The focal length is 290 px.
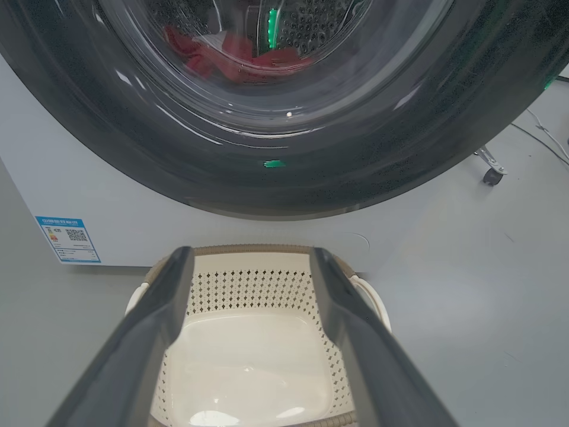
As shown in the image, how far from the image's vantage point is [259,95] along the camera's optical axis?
12.60 inches

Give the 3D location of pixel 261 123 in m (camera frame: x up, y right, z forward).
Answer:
(0.102, -0.027, 0.325)

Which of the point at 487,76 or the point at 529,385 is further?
the point at 529,385

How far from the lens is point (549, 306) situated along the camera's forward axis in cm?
63.4

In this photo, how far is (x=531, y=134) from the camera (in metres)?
1.408

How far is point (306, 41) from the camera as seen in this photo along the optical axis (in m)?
0.322

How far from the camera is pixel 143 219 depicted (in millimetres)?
391

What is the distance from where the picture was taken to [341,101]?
32.4 centimetres

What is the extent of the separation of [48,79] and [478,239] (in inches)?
34.41

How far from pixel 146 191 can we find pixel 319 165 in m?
0.218

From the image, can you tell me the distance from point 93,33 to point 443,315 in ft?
2.155

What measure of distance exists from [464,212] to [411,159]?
24.46 inches

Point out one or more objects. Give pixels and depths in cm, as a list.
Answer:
- clothes (233, 56): 33.1 cm

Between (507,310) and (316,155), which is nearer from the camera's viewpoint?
(316,155)

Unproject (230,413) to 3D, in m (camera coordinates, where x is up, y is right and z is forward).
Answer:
(-0.253, -0.067, 0.364)

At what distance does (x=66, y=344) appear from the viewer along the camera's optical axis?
1.224 feet

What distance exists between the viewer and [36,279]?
42.2 cm

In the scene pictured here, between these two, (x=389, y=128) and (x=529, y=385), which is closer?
(x=389, y=128)
